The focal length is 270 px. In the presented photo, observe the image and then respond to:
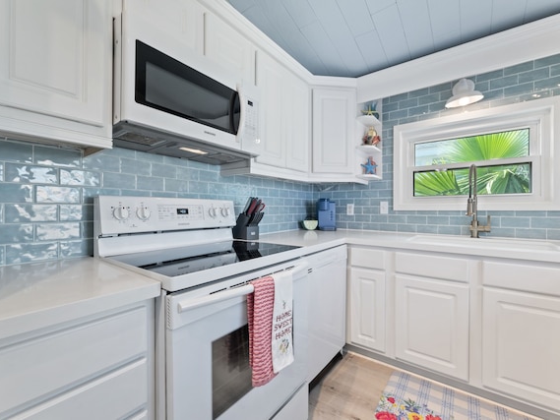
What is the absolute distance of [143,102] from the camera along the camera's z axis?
107cm

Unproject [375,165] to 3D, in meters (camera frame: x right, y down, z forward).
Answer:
(0.88, -0.41, 2.52)

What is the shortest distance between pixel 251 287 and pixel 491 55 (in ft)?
7.42

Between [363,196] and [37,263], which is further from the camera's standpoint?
[363,196]

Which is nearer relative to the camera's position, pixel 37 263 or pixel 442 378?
pixel 37 263

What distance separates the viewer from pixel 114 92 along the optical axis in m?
1.05

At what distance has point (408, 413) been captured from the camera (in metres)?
1.53

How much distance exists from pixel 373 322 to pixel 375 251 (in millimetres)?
522

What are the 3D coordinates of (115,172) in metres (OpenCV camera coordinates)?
(-0.82, -0.19, 1.35)

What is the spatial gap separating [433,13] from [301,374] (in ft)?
7.41

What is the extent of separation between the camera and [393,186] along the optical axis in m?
2.49

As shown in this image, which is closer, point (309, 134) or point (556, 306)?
point (556, 306)

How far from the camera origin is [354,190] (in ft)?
8.83

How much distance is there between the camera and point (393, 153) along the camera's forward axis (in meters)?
2.49

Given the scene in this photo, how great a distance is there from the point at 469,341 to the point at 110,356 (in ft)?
6.19

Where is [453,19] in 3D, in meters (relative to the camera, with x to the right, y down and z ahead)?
(1.10, -1.22, 1.75)

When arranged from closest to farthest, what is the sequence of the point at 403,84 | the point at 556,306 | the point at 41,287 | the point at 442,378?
the point at 41,287 → the point at 556,306 → the point at 442,378 → the point at 403,84

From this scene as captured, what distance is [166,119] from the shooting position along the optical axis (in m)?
1.14

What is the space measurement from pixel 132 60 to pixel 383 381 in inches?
89.2

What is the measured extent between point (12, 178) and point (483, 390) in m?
2.62

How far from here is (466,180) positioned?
225 cm

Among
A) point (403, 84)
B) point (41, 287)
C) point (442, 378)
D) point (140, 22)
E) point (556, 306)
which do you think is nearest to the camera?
point (41, 287)

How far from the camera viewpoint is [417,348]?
5.99ft
